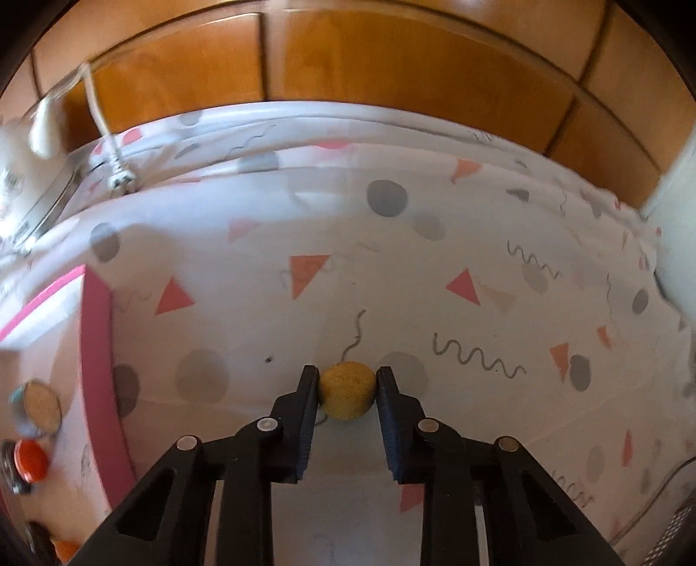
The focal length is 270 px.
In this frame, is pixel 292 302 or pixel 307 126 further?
pixel 307 126

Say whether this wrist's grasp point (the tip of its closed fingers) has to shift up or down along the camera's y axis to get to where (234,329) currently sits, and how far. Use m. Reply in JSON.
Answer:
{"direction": "up", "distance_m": 0.021}

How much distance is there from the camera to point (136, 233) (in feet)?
0.478

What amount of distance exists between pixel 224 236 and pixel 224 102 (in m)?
0.206

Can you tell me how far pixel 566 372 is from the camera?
0.465ft

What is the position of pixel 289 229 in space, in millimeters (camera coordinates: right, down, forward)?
(-37, -49, 171)

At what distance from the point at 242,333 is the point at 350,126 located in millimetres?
215

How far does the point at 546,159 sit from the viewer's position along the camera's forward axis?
0.873ft

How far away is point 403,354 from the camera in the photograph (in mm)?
140

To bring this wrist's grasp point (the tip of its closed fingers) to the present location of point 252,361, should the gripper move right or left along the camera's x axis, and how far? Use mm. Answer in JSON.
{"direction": "left", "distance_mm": 47}

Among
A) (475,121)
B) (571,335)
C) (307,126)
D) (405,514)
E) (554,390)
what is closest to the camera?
(405,514)

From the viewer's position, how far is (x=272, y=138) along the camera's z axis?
0.210 meters

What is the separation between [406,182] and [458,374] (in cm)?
14.2

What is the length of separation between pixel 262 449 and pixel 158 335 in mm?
103

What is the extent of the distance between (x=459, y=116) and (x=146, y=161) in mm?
373

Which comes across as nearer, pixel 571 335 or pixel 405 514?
pixel 405 514

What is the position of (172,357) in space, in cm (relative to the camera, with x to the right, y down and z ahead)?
(-9.4, 2.9, 12.0)

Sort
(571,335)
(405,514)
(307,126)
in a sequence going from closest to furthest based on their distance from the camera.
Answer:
(405,514) < (571,335) < (307,126)

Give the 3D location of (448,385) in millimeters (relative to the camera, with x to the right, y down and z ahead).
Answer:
(56, 45, 134)

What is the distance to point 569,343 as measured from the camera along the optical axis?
15.3cm

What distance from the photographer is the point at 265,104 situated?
0.717ft

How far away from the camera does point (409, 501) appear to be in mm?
101

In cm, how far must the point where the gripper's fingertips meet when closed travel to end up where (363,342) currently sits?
2.0

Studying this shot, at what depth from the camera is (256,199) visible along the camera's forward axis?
6.64 inches

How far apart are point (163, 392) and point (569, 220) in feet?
1.238

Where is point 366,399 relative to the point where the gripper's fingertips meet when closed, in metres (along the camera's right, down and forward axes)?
(0.009, 0.007, -0.019)

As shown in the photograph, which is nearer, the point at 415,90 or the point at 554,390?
the point at 554,390
